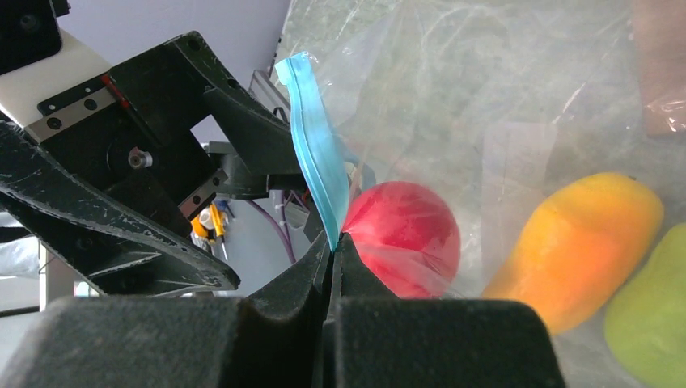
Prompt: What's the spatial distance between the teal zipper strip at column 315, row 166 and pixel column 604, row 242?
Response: 0.177 metres

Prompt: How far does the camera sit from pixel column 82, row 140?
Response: 0.182 metres

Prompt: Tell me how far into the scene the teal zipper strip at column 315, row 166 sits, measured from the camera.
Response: 0.129 metres

